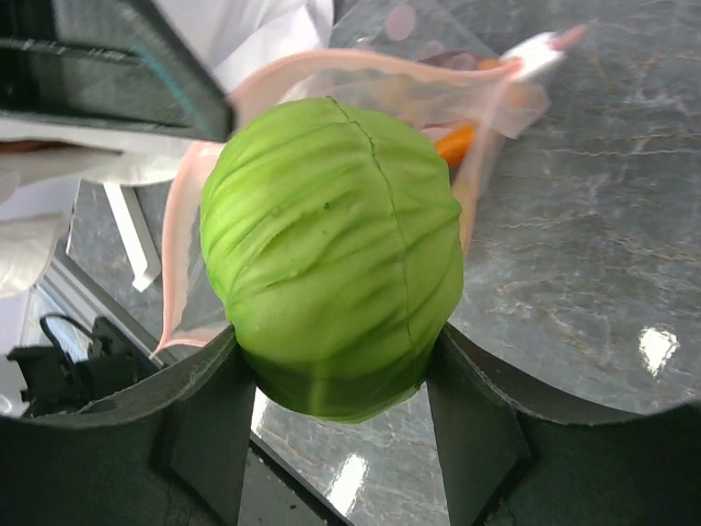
Input: Edge to edge, how wide is the green cabbage? Answer in a sentence.
Output: Width-wise, the green cabbage comes in at 3 inches.
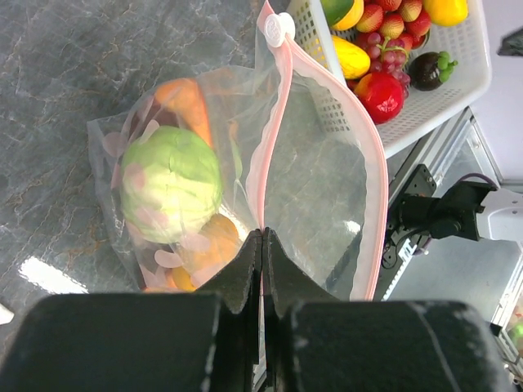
Input: Edge to edge, how wide is the cabbage? Answer in a sentence.
Output: Width-wise, the cabbage comes in at 3 inches.
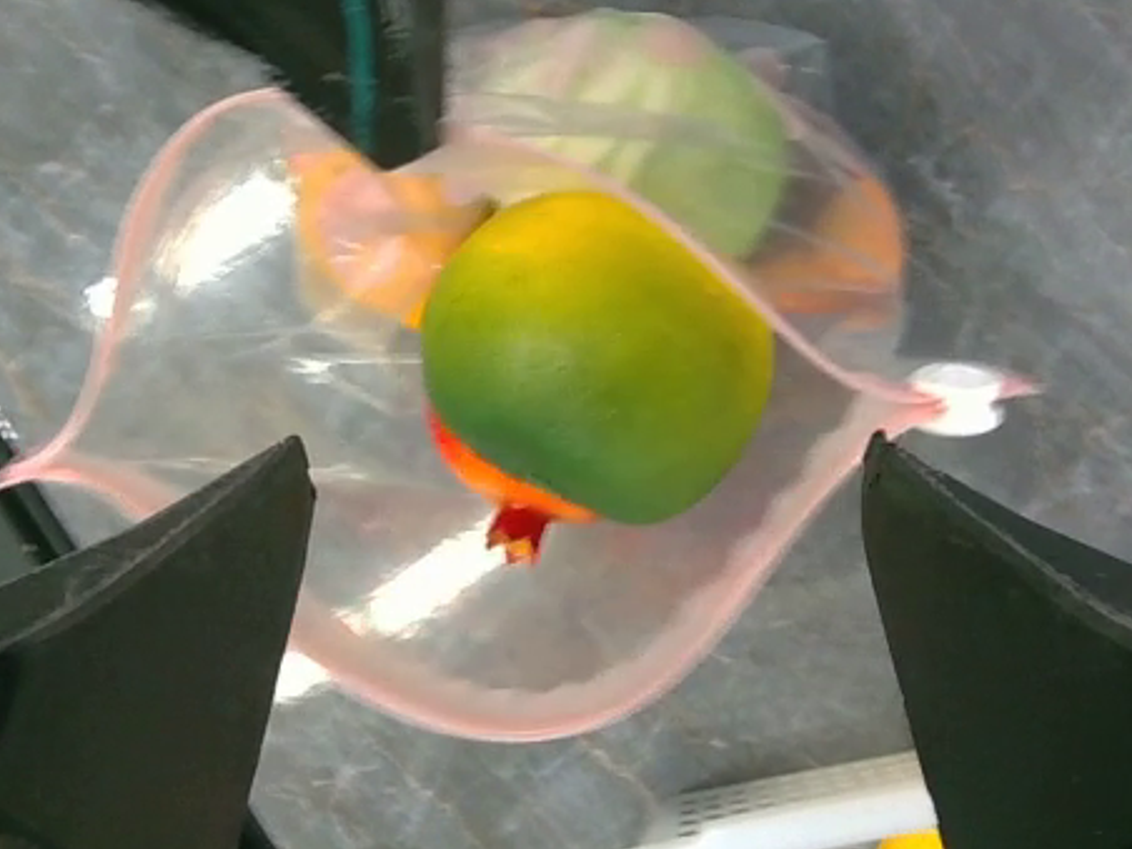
Input: Edge to edge, how wide is the yellow-green fruit at (597, 364)? Answer in a sentence.
Output: Width-wise, the yellow-green fruit at (597, 364) comes in at 3 inches.
